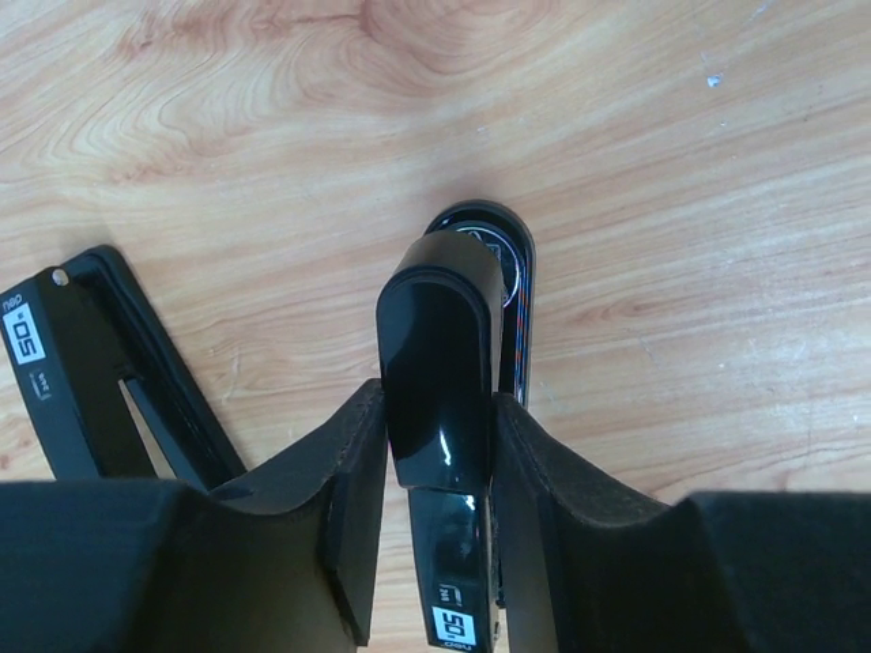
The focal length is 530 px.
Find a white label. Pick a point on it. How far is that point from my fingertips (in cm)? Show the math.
Where the fingertips would meet: at (441, 397), depth ~ 14.9 cm
White label: at (19, 325), depth ~ 17.9 cm
Ahead = object depth - fingertip depth = 17.9 - 14.9 = 3.0 cm
Right of the fingertips ~ -14.4 cm
Down from the fingertips ~ -2.0 cm
Straight-line distance = sqrt(ahead**2 + right**2 + down**2) = sqrt(3.0**2 + (-14.4)**2 + (-2.0)**2) = 14.8 cm
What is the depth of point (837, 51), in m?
0.135
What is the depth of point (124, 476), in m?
0.181
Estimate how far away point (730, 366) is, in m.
0.166
